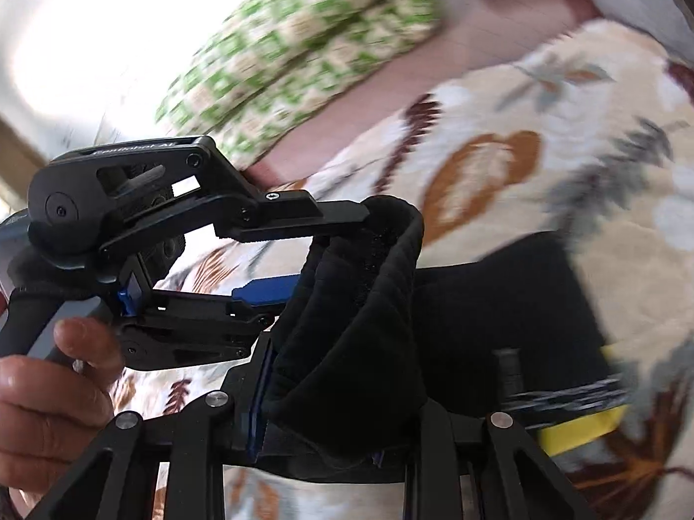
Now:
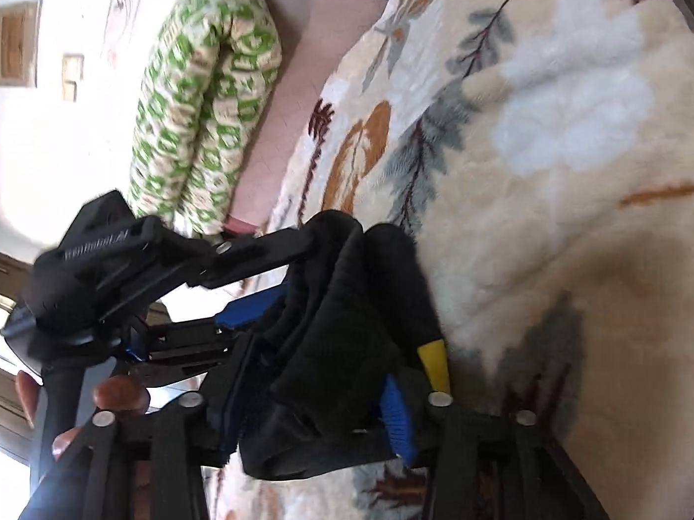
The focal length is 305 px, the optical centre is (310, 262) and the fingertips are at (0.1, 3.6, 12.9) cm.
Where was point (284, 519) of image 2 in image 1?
out of view
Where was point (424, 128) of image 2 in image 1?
[602, 177]
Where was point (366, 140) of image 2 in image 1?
[505, 154]
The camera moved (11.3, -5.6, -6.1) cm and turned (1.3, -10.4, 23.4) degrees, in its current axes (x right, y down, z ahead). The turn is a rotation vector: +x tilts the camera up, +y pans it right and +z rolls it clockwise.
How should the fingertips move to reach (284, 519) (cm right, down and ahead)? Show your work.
Match in image 1: out of view, so can't triangulate
Depth ~ 19.7 cm
Right of the camera ~ -2.3 cm
Down from the camera ~ 22.8 cm
Offset = (right, down, depth) - fingertips = (-2.3, 22.8, 19.7) - (0.1, 3.6, 12.9) = (-2.4, 19.2, 6.8) cm
Between the fingers? no
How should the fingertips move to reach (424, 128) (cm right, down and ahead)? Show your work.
Match in image 1: (602, 177)
Lens distortion: too large to triangulate
Depth ~ 16.9 cm
Right of the camera ~ 7.2 cm
Down from the camera ~ -8.4 cm
Offset = (right, down, depth) - fingertips = (7.2, -8.4, 16.9) - (0.1, 3.6, 12.9) = (7.1, -12.0, 4.0) cm
Between the fingers? no
